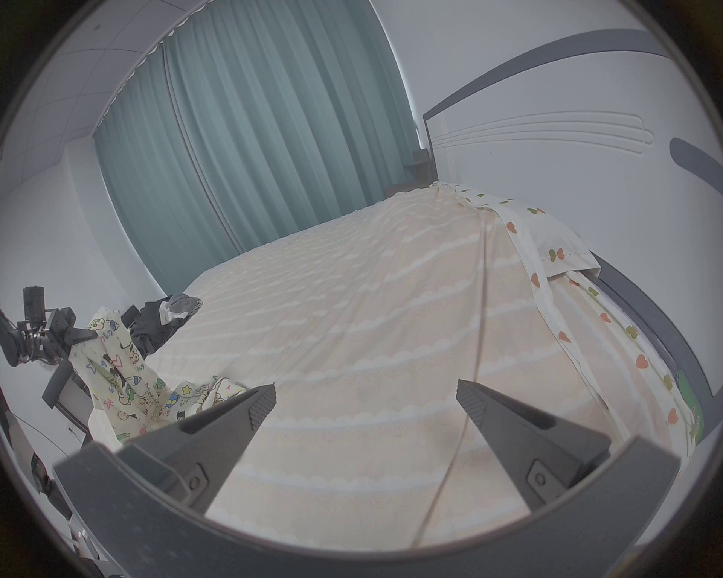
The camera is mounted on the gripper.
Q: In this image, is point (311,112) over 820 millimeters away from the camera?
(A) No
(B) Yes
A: B
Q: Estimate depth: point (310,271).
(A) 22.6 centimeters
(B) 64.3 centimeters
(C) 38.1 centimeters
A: B
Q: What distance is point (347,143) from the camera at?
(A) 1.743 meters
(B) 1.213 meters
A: B
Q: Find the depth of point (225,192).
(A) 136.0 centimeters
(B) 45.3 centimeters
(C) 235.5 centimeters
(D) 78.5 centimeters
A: A
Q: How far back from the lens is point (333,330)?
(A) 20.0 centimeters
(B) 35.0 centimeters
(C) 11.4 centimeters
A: B
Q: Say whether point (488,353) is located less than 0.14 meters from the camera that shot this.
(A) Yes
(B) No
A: B
